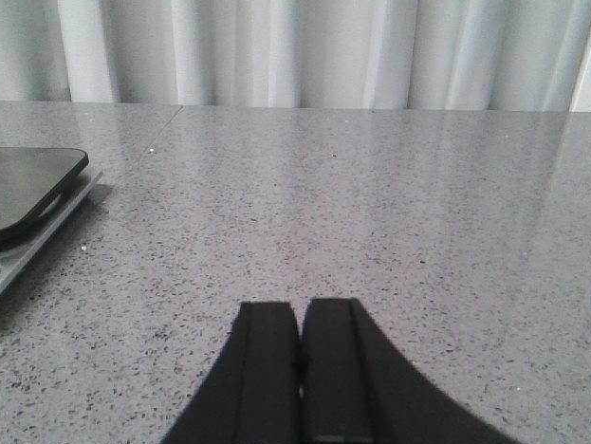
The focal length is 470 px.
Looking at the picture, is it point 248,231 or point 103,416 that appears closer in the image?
point 103,416

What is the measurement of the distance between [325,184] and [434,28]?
37.4 cm

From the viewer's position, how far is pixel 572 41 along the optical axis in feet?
2.11

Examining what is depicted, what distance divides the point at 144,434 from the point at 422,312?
0.511 feet

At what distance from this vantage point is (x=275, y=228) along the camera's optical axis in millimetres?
348

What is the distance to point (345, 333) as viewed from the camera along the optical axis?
3.75 inches

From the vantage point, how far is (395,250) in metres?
0.33

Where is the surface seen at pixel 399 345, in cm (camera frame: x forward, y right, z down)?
(24.2, 5.3, 6.3)

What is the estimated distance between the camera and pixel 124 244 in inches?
12.60

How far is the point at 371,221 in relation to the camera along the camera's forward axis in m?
0.36

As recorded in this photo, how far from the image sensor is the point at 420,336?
0.25m

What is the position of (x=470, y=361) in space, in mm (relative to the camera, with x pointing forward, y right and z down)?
(235, 86, 69)

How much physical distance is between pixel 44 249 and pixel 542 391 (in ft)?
0.98

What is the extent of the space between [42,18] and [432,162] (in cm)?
57.2

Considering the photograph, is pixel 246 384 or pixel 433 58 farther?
pixel 433 58

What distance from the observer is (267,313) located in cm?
10.1

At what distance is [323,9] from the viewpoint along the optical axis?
642 mm

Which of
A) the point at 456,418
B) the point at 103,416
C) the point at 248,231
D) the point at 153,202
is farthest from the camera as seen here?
the point at 153,202

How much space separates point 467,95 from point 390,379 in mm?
685

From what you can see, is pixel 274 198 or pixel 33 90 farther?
pixel 33 90

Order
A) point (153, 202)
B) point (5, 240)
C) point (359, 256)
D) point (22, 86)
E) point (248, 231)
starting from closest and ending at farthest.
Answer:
point (5, 240), point (359, 256), point (248, 231), point (153, 202), point (22, 86)

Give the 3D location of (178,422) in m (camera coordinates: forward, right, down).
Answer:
(0.069, -0.017, 0.029)

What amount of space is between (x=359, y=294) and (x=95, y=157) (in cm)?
31.8
